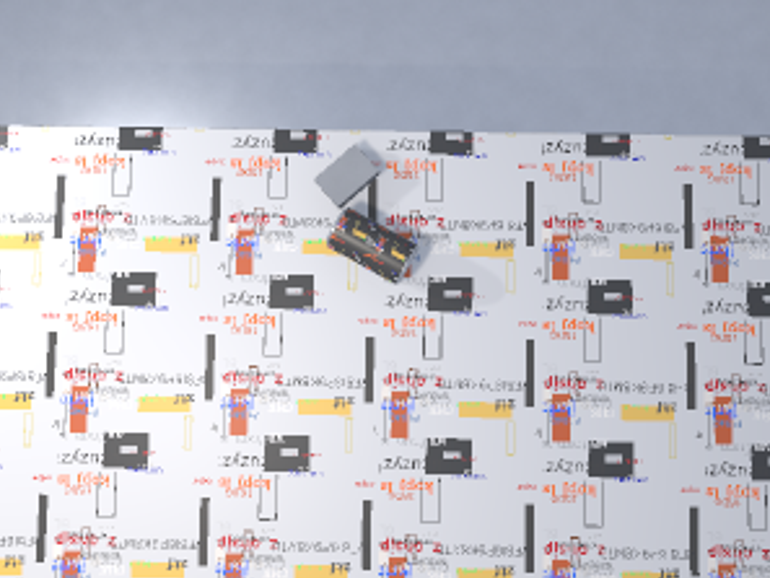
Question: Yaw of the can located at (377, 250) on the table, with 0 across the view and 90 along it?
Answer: 29°

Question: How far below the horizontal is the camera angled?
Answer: 88°

